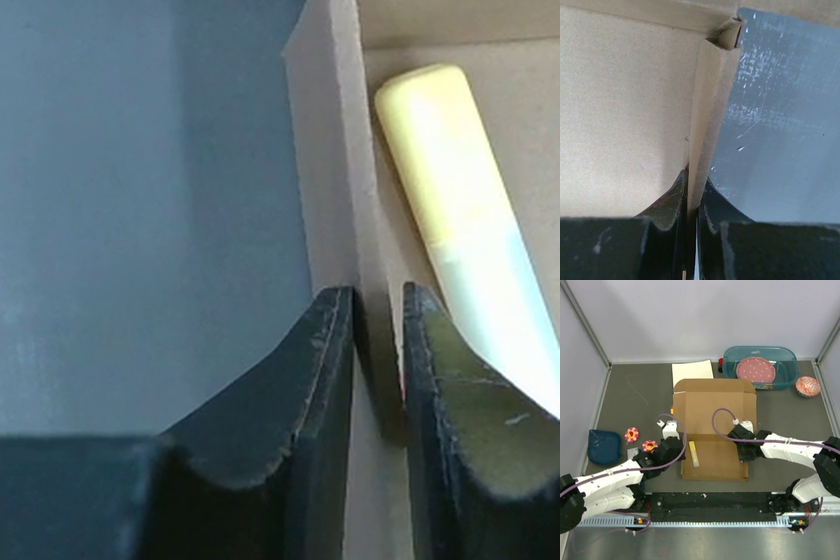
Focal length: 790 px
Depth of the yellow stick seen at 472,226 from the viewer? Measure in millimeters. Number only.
187
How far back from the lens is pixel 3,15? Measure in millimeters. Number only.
188
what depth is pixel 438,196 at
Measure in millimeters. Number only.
187
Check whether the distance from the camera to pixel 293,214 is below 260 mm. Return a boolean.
true
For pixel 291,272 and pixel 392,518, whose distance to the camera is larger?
pixel 291,272
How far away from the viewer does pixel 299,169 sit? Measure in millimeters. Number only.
194
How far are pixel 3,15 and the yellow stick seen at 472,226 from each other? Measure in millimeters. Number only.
122
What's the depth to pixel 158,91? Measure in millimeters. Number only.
193
